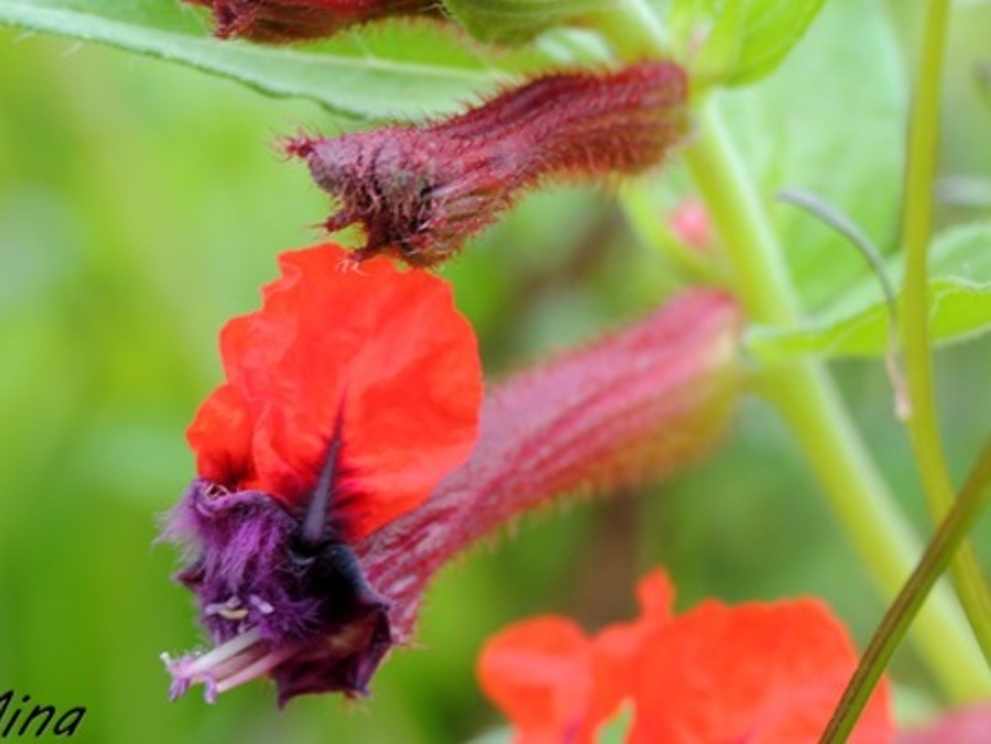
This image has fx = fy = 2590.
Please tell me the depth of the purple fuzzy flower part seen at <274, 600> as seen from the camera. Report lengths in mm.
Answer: 95 millimeters.
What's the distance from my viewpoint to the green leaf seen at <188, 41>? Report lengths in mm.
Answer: Close to 104 millimeters.
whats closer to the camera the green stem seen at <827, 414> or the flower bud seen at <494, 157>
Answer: The flower bud is closer.
